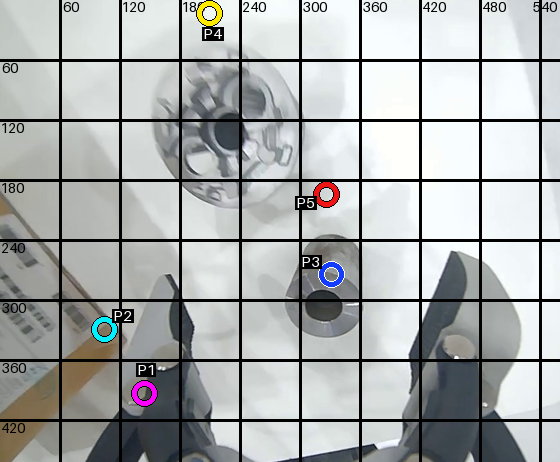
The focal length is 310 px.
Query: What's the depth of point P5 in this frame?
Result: Roughly 178mm.
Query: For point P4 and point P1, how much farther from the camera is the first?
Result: Roughly 84mm.
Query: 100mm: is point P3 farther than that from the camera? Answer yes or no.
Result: Yes.
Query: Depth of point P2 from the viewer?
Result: Roughly 257mm.
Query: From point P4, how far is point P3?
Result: Roughly 143mm.
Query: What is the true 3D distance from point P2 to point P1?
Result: Roughly 211mm.
